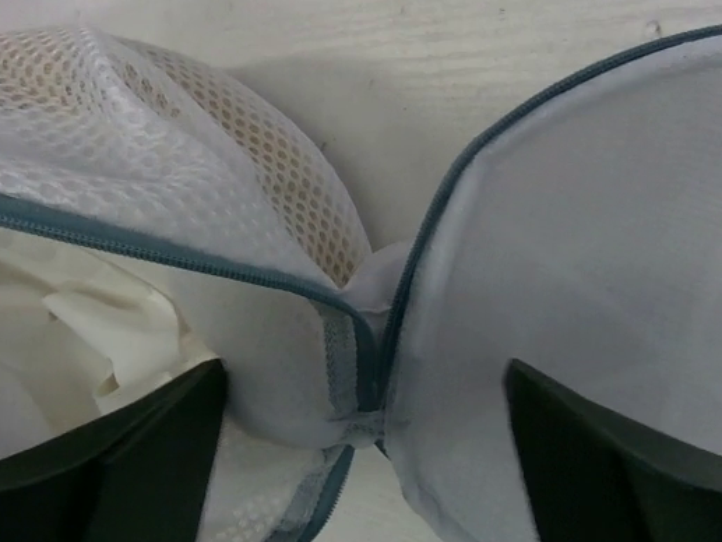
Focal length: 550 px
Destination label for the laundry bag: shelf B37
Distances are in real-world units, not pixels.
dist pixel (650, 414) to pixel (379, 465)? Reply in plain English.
Estimated: 4.0 inches.
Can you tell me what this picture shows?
A pale mesh bag with blue-grey zipper edging lies on a whitish surface with some cream-coloured fabric inside it, and two dark gripper fingers reach in from the bottom.
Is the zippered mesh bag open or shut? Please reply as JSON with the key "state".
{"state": "open"}
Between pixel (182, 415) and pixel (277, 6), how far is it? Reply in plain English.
Roughly 5.5 inches.
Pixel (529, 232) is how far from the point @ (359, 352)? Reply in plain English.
They're about 2.3 inches apart.
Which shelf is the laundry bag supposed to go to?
Shelf B37
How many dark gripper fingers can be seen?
There are two dark gripper fingers.
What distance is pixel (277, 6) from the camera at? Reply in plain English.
Pixel (277, 6) sits about 7.3 inches away.
